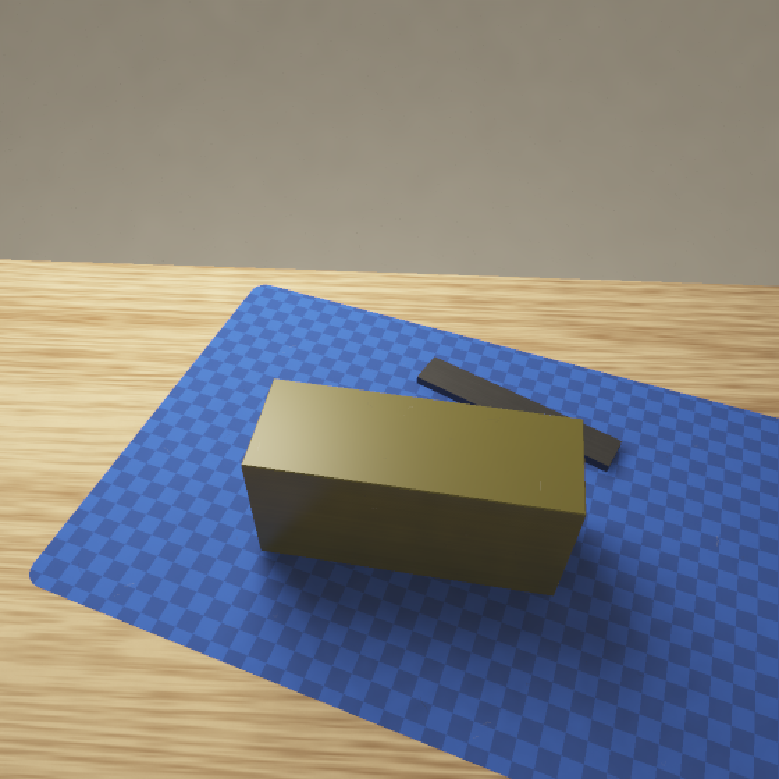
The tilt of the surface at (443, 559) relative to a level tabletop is 90 degrees.
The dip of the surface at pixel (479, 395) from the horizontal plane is 1 degree.
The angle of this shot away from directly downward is 43 degrees.
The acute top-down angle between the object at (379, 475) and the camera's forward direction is 82 degrees.
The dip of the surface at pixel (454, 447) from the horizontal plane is 0 degrees.
